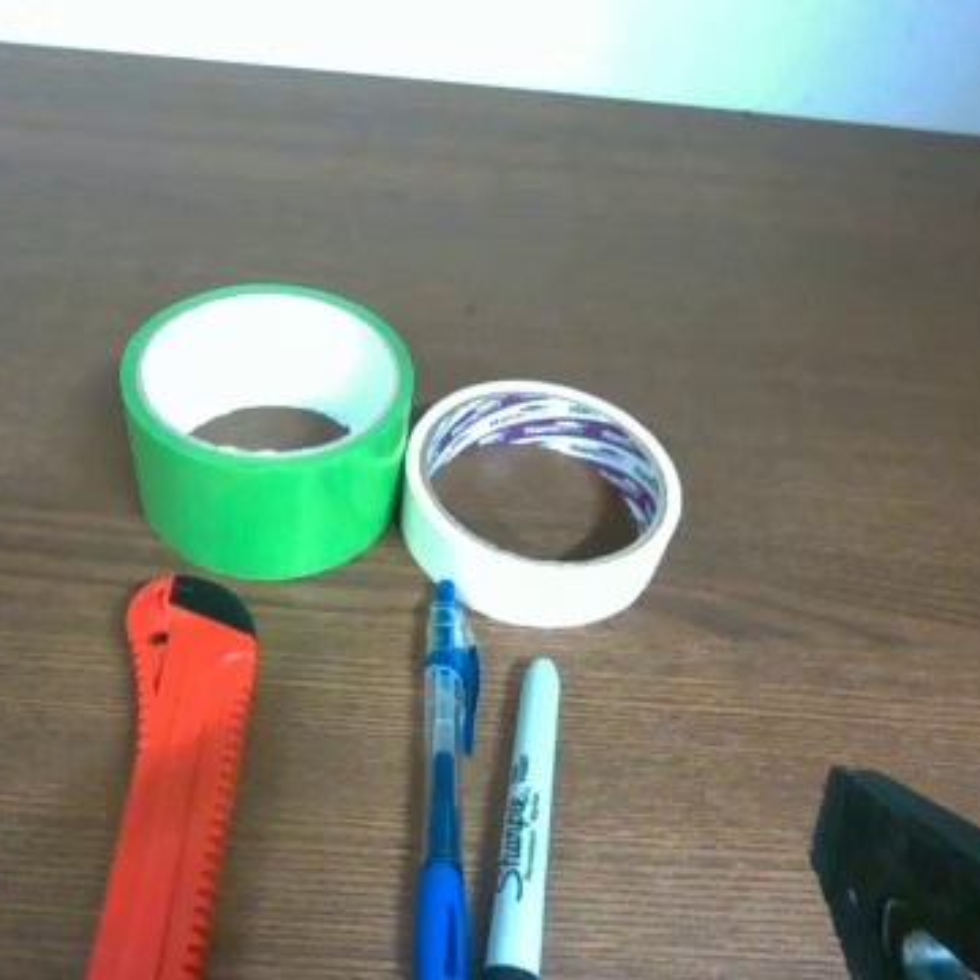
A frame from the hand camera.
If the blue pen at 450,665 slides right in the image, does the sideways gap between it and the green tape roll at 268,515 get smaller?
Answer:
No
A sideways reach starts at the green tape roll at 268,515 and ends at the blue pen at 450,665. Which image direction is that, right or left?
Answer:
Right
